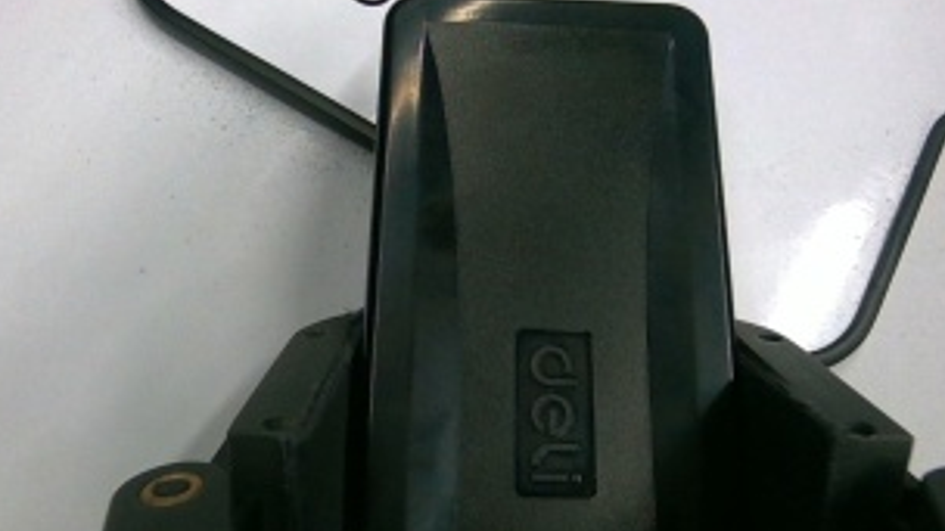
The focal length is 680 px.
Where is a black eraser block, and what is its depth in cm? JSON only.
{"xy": [539, 336], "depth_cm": 8.1}
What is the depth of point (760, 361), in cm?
8.2
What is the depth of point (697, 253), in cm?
8.5
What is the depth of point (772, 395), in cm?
7.5
